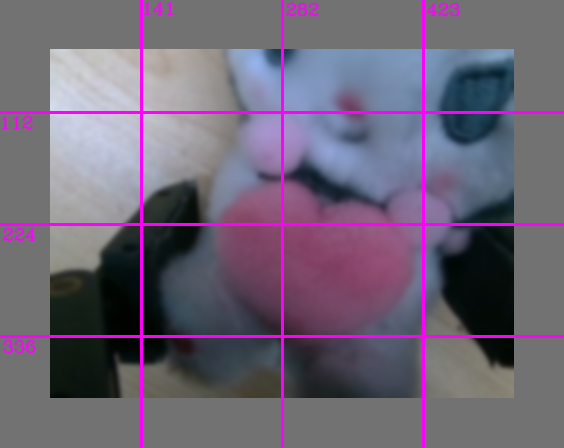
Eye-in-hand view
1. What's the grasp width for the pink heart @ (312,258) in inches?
1.1 in
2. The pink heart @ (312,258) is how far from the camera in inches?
2.3 in
